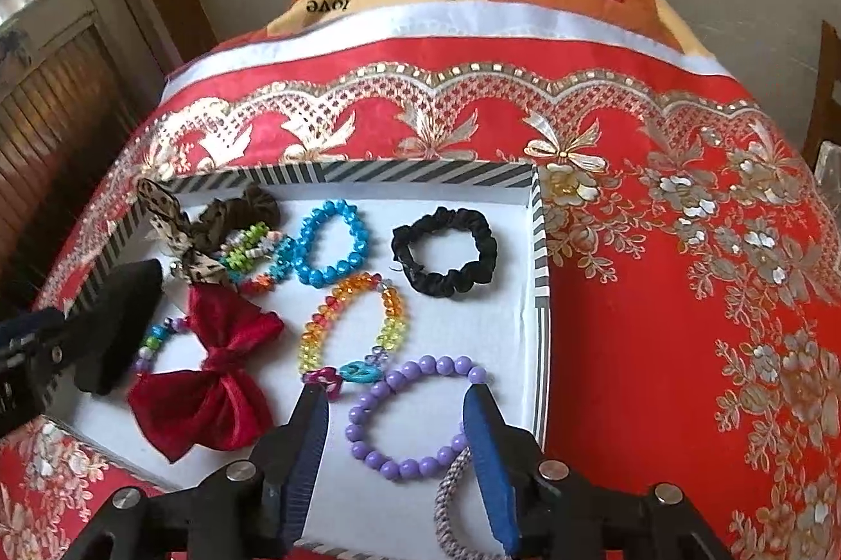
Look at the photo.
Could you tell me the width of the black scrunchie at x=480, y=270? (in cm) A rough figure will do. 6 cm
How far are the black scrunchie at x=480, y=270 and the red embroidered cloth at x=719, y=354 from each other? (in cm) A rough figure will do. 16 cm
